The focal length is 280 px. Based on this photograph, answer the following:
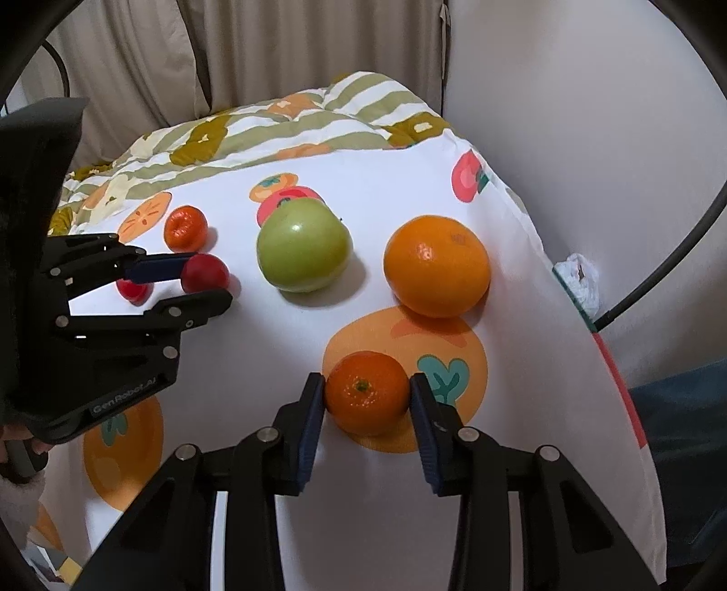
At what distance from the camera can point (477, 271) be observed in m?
0.129

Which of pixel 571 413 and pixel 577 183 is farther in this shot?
pixel 577 183

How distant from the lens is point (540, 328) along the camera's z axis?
0.332 feet

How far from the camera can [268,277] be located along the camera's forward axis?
15.0cm

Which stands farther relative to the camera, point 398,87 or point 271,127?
point 398,87

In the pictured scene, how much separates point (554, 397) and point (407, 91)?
972mm

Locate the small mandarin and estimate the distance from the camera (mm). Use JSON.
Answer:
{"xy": [367, 395], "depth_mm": 106}

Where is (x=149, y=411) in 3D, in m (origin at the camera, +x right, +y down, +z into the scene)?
(-0.135, 0.063, 0.129)

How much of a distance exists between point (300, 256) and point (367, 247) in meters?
0.065

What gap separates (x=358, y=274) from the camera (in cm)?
17.8

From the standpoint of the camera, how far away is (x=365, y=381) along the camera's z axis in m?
0.109

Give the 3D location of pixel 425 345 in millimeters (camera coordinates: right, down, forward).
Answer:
(34, 19, 151)

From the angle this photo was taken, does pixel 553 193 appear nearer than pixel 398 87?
Yes

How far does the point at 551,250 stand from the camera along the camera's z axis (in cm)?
62.4

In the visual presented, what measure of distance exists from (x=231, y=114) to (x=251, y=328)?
0.912 m

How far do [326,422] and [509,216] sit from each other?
5.91 inches

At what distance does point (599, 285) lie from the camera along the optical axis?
0.458m

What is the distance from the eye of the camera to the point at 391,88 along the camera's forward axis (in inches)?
27.35
